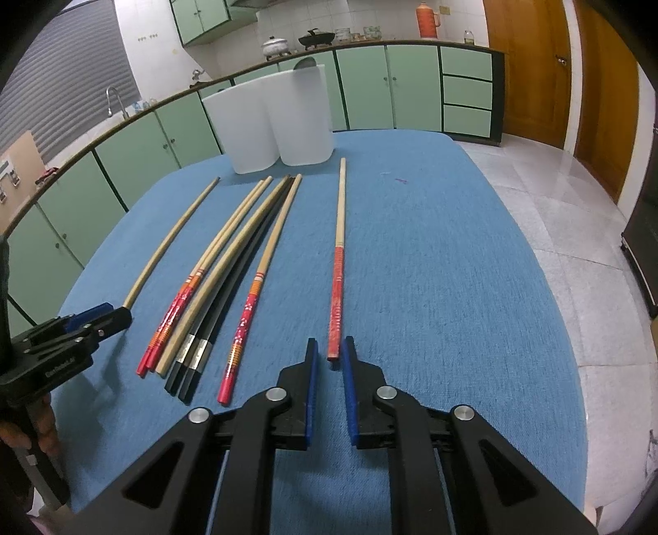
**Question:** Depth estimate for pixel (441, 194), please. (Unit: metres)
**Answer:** It's roughly 0.202 metres from the lens.

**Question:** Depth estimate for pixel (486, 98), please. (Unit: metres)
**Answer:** It's roughly 1.150 metres from the lens.

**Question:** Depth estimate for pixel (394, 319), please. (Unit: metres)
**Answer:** It's roughly 0.132 metres from the lens.

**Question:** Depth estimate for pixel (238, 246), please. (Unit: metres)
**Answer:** It's roughly 0.197 metres from the lens.

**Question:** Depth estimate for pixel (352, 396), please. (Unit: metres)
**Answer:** It's roughly 0.080 metres from the lens.

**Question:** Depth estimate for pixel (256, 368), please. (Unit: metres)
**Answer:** It's roughly 0.126 metres from the lens.

